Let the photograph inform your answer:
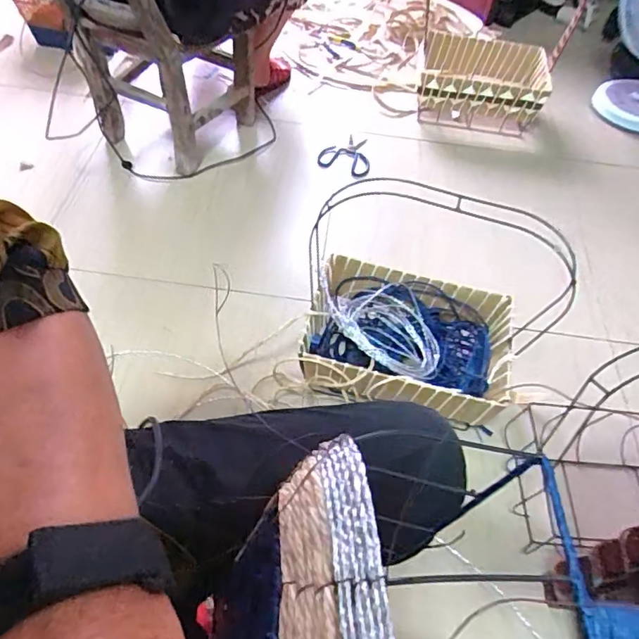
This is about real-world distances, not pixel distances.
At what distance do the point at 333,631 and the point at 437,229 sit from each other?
752 millimetres

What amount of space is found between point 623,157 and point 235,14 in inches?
42.68

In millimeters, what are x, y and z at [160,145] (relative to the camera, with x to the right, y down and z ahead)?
(-418, -458, 1363)

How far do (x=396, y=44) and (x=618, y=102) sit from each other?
2.335 feet

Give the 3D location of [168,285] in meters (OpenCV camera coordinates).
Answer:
(-0.304, -0.069, 1.044)

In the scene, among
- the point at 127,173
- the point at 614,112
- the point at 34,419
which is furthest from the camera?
the point at 614,112

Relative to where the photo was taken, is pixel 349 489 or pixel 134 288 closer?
pixel 349 489

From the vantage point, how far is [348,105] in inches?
60.28

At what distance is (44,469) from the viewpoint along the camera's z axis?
19.1 cm

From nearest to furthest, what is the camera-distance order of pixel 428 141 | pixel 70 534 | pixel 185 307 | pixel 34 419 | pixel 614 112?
pixel 70 534 → pixel 34 419 → pixel 185 307 → pixel 428 141 → pixel 614 112

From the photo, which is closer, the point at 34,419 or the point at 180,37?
the point at 34,419

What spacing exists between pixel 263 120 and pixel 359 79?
1.297ft

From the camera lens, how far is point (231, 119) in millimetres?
1299

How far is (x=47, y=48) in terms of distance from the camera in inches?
58.49

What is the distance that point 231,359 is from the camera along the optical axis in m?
0.954

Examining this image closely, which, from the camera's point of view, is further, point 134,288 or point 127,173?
point 127,173

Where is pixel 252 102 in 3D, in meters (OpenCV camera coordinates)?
(-0.172, -0.561, 1.338)

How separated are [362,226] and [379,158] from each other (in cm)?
56.0

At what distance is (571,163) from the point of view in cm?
144.9

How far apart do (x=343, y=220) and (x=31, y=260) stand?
0.696m

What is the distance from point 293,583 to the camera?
8.83 inches

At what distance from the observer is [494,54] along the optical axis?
1.502 metres

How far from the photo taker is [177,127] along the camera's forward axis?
45.74 inches
